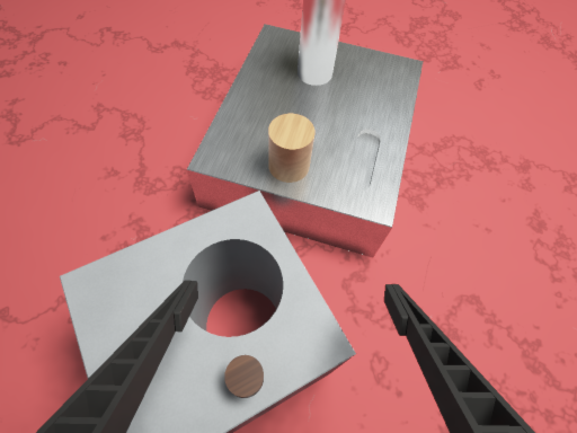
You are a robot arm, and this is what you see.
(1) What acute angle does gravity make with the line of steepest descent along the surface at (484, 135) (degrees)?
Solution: 90 deg.
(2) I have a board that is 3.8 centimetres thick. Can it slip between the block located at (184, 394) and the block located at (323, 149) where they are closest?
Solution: No.
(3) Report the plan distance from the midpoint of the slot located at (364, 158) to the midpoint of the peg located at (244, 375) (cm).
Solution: 15.1 centimetres.
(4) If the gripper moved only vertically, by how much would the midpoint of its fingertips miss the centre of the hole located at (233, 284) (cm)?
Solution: 2.7 centimetres.
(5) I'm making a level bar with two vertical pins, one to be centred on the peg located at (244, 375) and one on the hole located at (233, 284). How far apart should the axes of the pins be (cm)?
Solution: 3.9 centimetres.
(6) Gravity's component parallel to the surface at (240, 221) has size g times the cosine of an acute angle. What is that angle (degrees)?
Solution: 90 deg.
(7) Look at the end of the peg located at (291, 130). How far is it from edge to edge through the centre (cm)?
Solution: 2.6 centimetres.
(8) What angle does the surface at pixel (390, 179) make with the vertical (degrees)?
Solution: 90 deg.
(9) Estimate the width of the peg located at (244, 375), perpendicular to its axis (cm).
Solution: 1.5 centimetres.
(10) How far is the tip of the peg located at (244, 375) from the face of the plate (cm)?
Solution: 0.9 centimetres.
